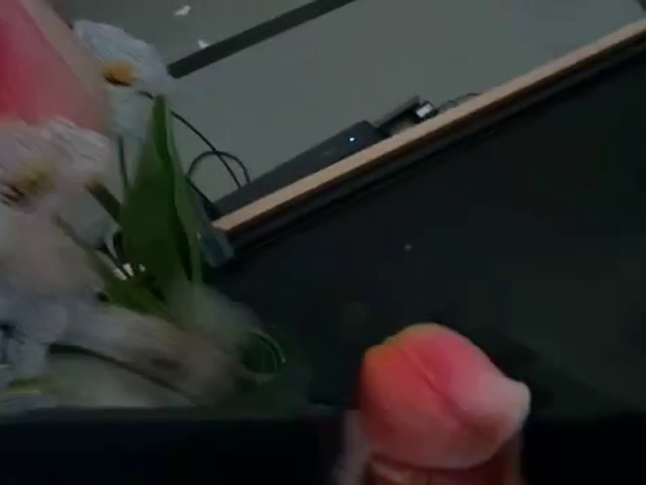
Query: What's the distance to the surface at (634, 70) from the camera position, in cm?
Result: 41.8 cm.
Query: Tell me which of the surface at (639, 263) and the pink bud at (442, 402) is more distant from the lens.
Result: The surface at (639, 263).
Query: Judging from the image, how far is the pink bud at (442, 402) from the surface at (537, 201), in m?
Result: 0.369 m.
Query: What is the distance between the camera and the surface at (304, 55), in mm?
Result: 1523 mm.
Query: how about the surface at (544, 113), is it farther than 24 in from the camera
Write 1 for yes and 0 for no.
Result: 0
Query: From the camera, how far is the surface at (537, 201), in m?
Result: 0.389 m.
